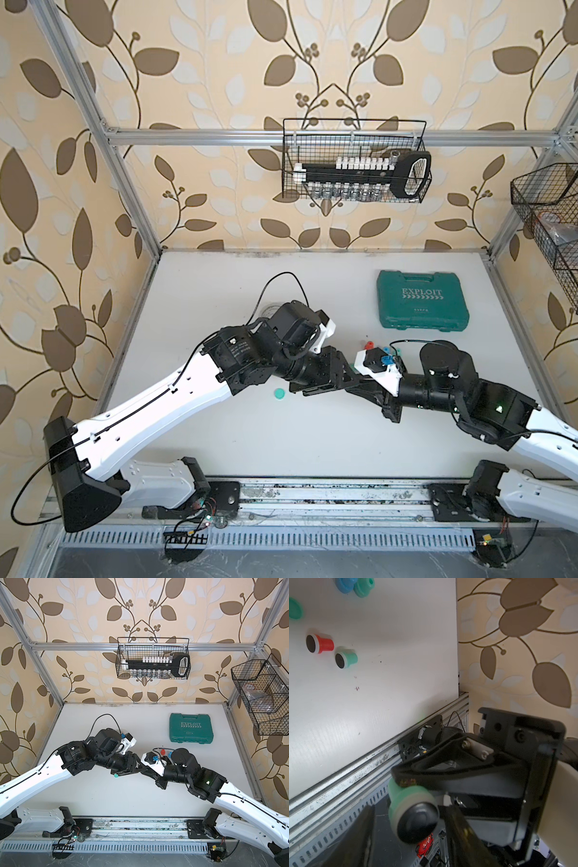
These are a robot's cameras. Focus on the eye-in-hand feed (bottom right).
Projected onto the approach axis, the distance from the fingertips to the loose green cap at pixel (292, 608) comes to 21.1 centimetres.
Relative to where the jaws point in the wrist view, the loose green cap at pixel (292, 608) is 12.1 centimetres up.
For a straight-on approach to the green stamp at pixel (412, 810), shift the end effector 0.0 centimetres to the right and 0.8 centimetres up.
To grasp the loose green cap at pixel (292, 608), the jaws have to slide left.
